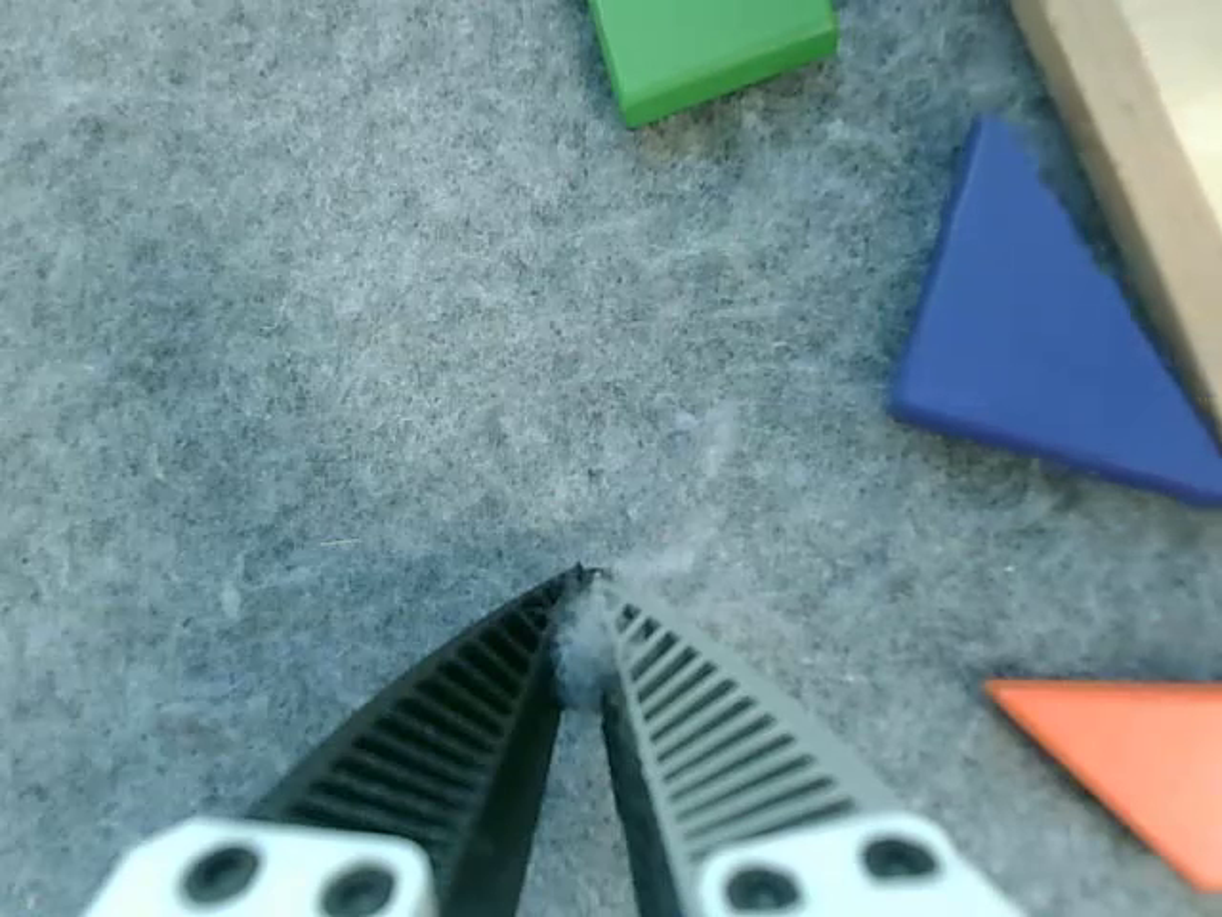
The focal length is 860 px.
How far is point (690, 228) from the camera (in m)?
0.138
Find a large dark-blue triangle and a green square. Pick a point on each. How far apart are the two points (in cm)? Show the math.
Large dark-blue triangle: pixel (1028, 358), depth ≈ 11.8 cm
Green square: pixel (676, 56), depth ≈ 13.2 cm
Difference across the image ≈ 6.7 cm
Depth difference = 13.2 − 11.8 = 1.4 cm
Distance = √(difference across the image² + depth difference²) = √(6.7² + 1.4²) = 6.8 cm
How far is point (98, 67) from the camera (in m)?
0.161
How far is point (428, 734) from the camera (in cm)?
9.2
